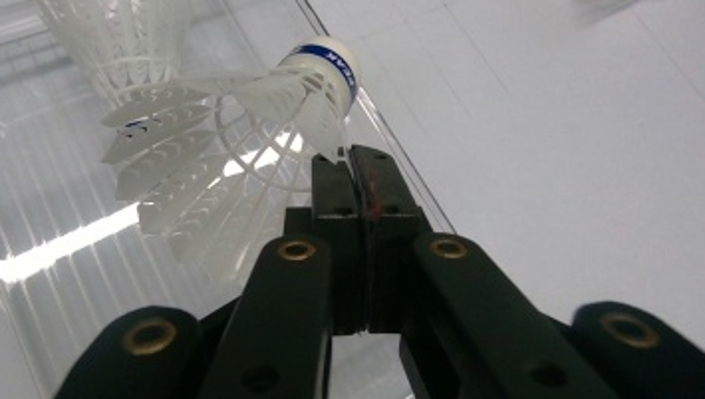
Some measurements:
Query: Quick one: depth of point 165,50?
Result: About 180 millimetres from the camera.
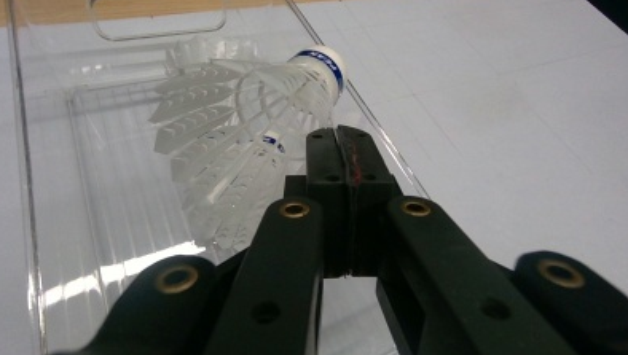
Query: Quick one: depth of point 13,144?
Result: About 222 millimetres from the camera.
